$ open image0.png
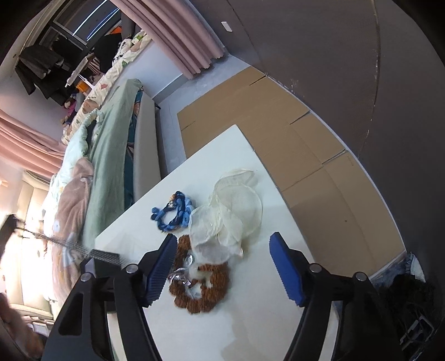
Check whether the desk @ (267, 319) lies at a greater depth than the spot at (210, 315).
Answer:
Nope.
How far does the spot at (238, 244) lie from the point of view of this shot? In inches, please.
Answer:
6 inches.
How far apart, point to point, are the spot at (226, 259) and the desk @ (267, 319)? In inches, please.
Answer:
3 inches.
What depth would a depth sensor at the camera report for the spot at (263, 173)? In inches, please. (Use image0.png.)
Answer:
7 inches.
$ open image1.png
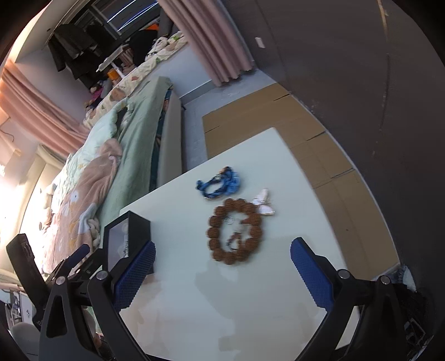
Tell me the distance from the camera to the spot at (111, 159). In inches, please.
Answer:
23 inches.
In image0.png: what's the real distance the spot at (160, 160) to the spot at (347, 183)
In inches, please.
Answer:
40 inches.
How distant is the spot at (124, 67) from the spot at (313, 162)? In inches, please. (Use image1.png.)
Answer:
99 inches.
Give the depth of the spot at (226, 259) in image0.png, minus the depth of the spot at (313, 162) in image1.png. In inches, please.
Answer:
-21 inches.
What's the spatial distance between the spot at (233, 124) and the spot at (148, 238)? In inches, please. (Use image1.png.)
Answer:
38 inches.
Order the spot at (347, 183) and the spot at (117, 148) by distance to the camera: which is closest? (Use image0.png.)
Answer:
The spot at (347, 183).
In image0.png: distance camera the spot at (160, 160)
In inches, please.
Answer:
40 inches.
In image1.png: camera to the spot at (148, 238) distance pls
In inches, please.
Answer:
12 inches.
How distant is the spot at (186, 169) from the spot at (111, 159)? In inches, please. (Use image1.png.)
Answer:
21 inches.
